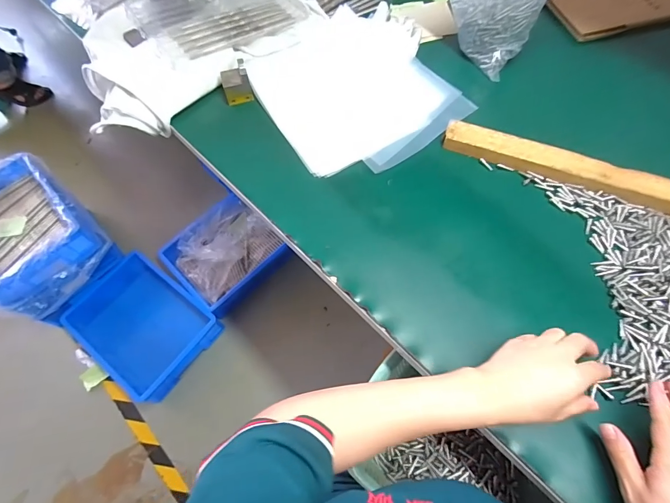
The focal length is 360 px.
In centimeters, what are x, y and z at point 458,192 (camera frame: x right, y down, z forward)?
(17.3, -8.2, 51.0)

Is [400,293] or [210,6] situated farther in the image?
[210,6]

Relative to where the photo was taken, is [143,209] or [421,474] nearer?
[421,474]

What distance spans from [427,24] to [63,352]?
1467mm

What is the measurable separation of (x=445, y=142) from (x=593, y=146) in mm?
325

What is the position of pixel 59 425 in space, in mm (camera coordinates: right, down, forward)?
(-900, 570, 1188)

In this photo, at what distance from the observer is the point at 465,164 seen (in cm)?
53.1

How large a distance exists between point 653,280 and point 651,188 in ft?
0.42

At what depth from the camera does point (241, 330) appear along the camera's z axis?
1163mm

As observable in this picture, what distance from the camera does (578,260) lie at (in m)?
0.46

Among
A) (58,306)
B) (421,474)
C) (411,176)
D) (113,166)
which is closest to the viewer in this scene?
(421,474)

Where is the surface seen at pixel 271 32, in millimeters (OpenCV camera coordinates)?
(-110, -382, 634)

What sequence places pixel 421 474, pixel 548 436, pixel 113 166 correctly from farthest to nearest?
1. pixel 113 166
2. pixel 421 474
3. pixel 548 436

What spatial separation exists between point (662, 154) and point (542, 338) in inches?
19.07

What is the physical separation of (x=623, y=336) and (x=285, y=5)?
0.73 meters

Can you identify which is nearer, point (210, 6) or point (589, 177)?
point (589, 177)

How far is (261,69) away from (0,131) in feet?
5.65

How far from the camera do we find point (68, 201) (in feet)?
3.51

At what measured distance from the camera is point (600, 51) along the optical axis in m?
0.61

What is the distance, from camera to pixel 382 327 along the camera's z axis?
0.43 metres

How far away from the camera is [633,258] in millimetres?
446

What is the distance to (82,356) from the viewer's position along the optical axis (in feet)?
3.79

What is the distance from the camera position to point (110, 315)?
3.894 feet
